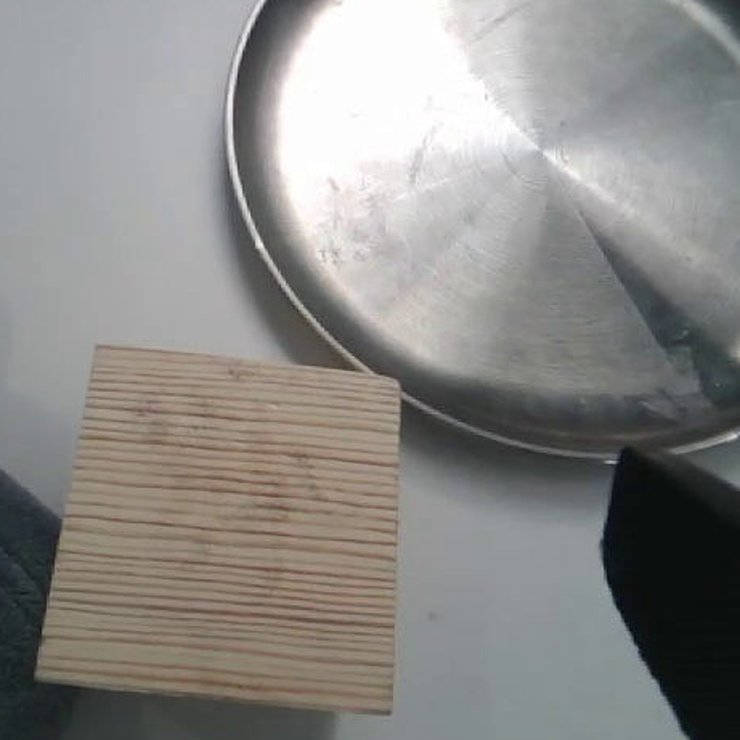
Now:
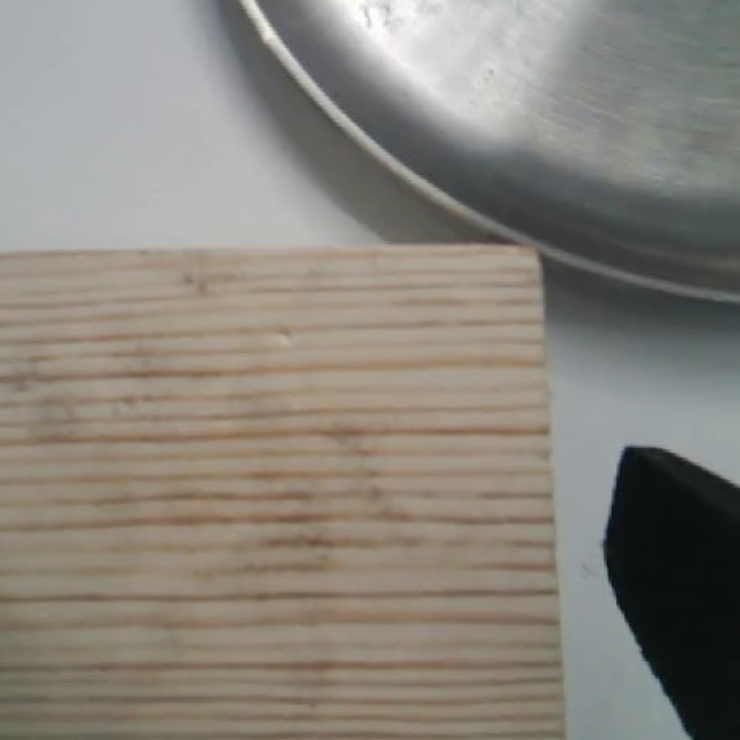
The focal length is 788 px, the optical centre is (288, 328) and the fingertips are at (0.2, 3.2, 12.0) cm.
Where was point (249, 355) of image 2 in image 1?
[257, 412]
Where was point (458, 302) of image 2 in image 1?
[361, 399]
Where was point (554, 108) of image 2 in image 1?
[428, 324]
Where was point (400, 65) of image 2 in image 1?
[341, 287]
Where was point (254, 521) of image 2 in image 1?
[251, 494]
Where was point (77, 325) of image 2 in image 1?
[173, 387]
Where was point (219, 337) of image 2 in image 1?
[242, 402]
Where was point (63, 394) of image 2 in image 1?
[162, 420]
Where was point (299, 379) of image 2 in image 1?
[280, 427]
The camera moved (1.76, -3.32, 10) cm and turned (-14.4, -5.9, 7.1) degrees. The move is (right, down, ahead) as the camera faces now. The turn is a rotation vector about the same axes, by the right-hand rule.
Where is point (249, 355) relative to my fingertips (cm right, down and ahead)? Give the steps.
Same point in image 1: (257, 412)
Lens distortion: small
Corrected for the turn = (257, 412) rotated by (14.4, 5.9, -7.1) degrees = (337, 211)
Disparity in y = 211 − 355 = -144 px
Pixels from centre = 211 − 328 = -117 px
Depth = (focal length × move down − pixels from centre × move ahead) / disparity = (788 × (-3.32) − (-117) × 10) / (-144) = (-2616.16 − (-1170)) / (-144) = -1446.16 / (-144) = 10.0 cm
Right of the camera = (x − centre x) × depth / focal length = (249 − 288) × 10.0 / 788 = -0.5 cm
Down from the camera = (y − centre y) × depth / focal length = (355 − 328) × 10.0 / 788 = 0.3 cm
Offset = (right, down, depth) − fingertips = (-0.5, 0.3, 10.0) − (0.2, 3.2, 12.0) = (-0.7, -2.9, -2.0) cm
Between the fingers? no
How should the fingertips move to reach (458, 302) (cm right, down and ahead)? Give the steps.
Same point in image 1: (361, 399)
Lens distortion: small
Corrected for the turn = (361, 399) rotated by (14.4, 5.9, -7.1) degrees = (441, 184)
Disparity in y = 184 − 302 = -118 px
Pixels from centre = 184 − 328 = -144 px
Depth = (focal length × move down − pixels from centre × move ahead) / disparity = (788 × (-3.32) − (-144) × 10) / (-118) = (-2616.16 − (-1440)) / (-118) = -1176.16 / (-118) = 10.0 cm
Right of the camera = (x − centre x) × depth / focal length = (458 − 288) × 10.0 / 788 = 2.2 cm
Down from the camera = (y − centre y) × depth / focal length = (302 − 328) × 10.0 / 788 = -0.3 cm
Offset = (right, down, depth) − fingertips = (2.2, -0.3, 10.0) − (0.2, 3.2, 12.0) = (2.0, -3.5, -2.0) cm
Between the fingers? no
